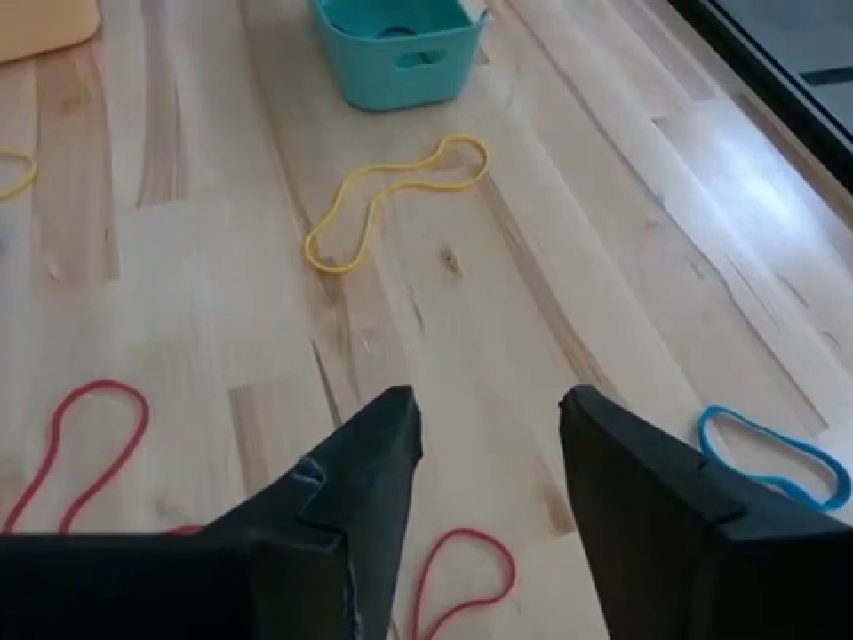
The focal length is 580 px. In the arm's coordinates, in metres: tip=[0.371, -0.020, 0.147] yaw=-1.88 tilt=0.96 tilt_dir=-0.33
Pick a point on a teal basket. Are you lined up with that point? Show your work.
Teal basket: at (400, 43)
Where the gripper would land, going straight down: (452, 576)
Gap right in the picture ≈ -0.033 m
Gap up in the picture ≈ 0.278 m
Picture right, in the arm's axes = (cos(yaw), sin(yaw)) = (cos(-1.88), sin(-1.88)) = (-0.304, -0.953)
Picture up, in the arm's axes = (-sin(yaw), cos(yaw)) = (0.953, -0.304)
Move = gap right · picture right + gap up · picture up = -0.033 · (-0.304, -0.953) + 0.278 · (0.953, -0.304) = (0.275, -0.053) m
New position = tip + move = (0.371, -0.020) + (0.275, -0.053) = (0.646, -0.073) m
Distance to move = √(0.275² + (-0.053)²) = 0.280 m
Lined up (within 0.02 m)? 0.280 ≥ 0.02, so no
